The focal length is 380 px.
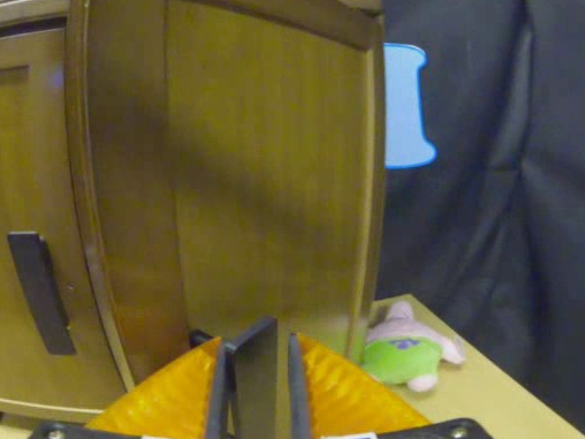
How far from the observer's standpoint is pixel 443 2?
2.303 feet

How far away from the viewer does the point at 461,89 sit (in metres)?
0.780

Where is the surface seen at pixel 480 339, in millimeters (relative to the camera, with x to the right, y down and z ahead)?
(650, 474, 1088)

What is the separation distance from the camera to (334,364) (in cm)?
12.4

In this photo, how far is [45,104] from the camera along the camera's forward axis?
226 millimetres

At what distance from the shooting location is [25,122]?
22.6 centimetres

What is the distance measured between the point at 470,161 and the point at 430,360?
57.4cm

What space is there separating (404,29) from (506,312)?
3.194 feet

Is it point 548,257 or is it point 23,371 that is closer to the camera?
point 23,371

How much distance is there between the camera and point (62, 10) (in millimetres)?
198

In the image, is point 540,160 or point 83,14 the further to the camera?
point 540,160

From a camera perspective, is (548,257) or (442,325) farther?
(548,257)

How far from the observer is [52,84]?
0.729 feet

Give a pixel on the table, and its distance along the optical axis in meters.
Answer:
(508, 422), 0.424 meters

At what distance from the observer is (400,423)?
8.7 cm

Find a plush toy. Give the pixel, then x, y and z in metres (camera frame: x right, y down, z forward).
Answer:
(404, 350), at (0.185, 0.243, 0.546)

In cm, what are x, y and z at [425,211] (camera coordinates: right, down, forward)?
(32.8, -1.7, 86.4)

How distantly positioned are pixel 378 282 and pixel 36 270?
0.792 m

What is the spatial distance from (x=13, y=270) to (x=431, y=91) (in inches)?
33.80
